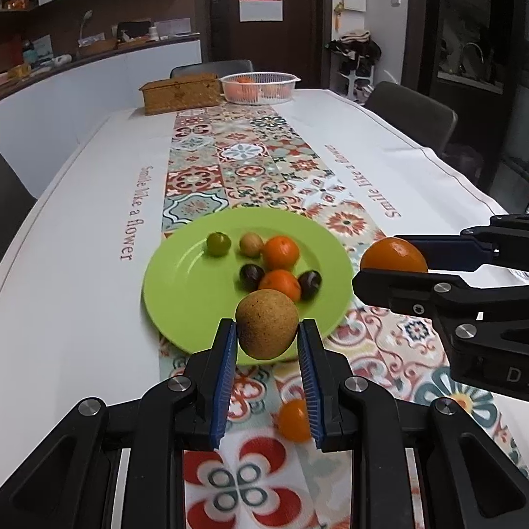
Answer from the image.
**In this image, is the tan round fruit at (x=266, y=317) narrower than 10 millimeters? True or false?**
False

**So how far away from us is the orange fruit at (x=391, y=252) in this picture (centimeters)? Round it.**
14 centimeters

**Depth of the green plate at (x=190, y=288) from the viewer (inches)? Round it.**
12 inches

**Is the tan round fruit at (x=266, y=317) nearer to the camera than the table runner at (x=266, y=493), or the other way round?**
The tan round fruit

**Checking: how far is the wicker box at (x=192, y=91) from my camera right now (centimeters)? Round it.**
84 centimeters

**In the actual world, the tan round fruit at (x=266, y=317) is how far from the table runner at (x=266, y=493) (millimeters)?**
159 millimeters

